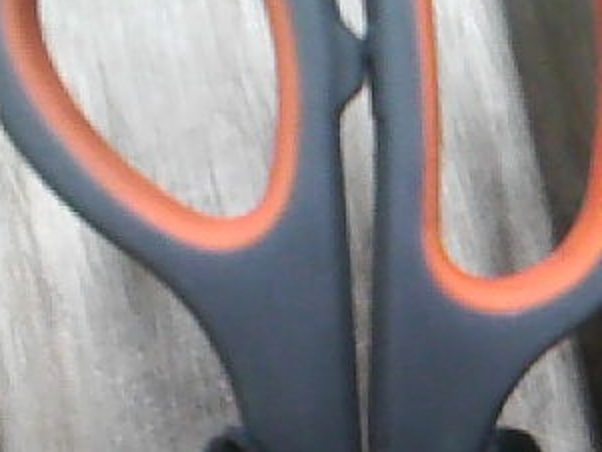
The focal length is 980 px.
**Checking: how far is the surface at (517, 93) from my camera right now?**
about 0.195 m

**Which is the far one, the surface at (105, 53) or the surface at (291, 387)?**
the surface at (105, 53)

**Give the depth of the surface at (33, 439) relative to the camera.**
about 0.166 m

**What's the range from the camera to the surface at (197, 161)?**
about 0.178 m

